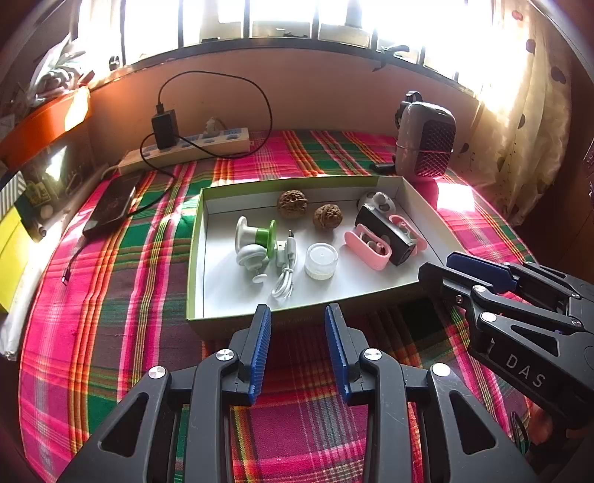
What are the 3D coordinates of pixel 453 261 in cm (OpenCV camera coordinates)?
(11.6, 0.7, 14.0)

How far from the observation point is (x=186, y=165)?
333mm

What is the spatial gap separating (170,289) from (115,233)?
0.434 feet

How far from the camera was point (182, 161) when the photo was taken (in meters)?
0.337

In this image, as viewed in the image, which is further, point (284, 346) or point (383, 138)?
point (383, 138)

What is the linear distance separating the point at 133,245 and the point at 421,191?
15.84 inches

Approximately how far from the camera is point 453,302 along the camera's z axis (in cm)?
10.4

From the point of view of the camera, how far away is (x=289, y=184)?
9.24 inches

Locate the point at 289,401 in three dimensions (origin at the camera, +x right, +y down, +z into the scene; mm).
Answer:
(-5, 96, 125)

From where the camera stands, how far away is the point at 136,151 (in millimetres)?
336

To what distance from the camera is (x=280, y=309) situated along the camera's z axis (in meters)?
0.133

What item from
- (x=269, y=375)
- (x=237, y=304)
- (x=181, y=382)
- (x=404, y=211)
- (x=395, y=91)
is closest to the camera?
(x=181, y=382)

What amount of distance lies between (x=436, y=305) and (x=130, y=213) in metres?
0.365

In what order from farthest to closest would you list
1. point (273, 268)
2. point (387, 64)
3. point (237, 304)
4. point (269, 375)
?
point (387, 64)
point (273, 268)
point (237, 304)
point (269, 375)

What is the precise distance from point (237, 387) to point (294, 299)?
11.3cm

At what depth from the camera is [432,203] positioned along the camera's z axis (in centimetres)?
29.1

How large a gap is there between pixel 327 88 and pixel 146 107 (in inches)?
15.70

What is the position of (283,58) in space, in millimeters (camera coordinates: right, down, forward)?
(-28, -390, 340)

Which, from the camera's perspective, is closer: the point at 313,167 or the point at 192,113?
the point at 313,167

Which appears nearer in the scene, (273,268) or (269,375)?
(269,375)

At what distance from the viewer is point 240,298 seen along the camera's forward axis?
0.173m

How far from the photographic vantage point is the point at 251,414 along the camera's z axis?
0.117 metres

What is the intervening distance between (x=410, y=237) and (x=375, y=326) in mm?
105
